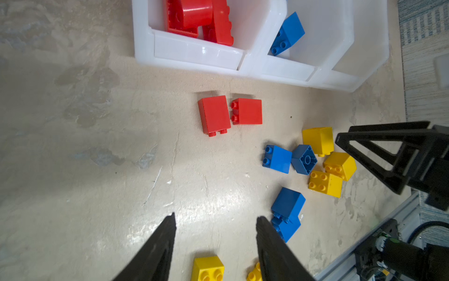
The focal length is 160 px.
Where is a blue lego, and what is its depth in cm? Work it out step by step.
Position in the image: (278, 156)
Endpoints: (264, 154), (290, 162)
Span in pixels = sqrt((290 - 264)**2 + (162 - 154)**2) = 27 px
Actual span ~ 4.2 cm
Depth = focal length * actual span / span in pixels = 160 * 4.2 / 27 = 24.9 cm
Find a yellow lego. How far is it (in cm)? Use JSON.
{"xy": [317, 137], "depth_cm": 25.3}
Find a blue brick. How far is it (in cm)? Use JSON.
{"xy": [304, 160], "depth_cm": 24.5}
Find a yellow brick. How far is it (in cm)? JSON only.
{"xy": [325, 183], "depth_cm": 25.7}
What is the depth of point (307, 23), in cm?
23.6
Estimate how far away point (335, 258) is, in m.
0.309
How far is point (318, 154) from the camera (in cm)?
25.7
